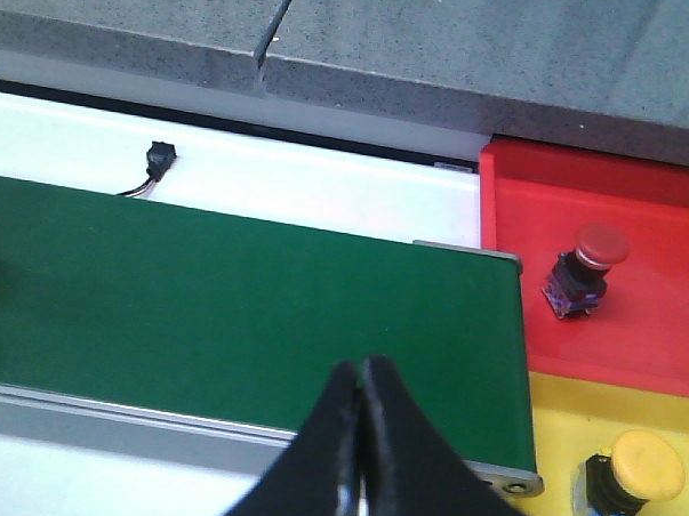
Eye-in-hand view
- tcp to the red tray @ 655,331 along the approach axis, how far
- Approx. 285 mm.
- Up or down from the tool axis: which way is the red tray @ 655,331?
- Down.
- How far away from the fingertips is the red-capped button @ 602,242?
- Approx. 323 mm.
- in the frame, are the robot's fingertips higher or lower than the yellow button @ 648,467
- Higher.
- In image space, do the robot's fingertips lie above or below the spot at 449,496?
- Above.
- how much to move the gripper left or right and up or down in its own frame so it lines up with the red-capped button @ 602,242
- Right 170 mm, then down 61 mm.
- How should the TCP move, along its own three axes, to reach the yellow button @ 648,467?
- Right 148 mm, then down 136 mm, then forward 132 mm.
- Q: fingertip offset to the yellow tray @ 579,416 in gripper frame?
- Right 149 mm, then down 168 mm, then forward 217 mm.
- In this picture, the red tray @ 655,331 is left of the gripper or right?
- Right.
